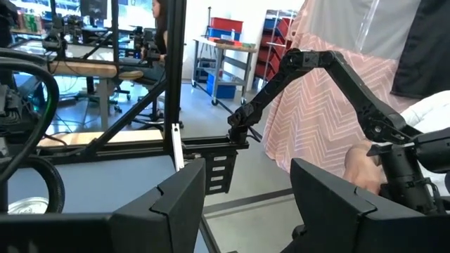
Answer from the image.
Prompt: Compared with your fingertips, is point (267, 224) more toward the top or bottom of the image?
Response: Bottom

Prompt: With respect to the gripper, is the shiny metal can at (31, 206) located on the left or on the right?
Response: Left

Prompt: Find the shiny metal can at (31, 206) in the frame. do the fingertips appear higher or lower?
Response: Higher

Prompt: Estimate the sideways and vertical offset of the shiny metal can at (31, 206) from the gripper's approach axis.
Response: Left 27.9 cm and down 15.1 cm

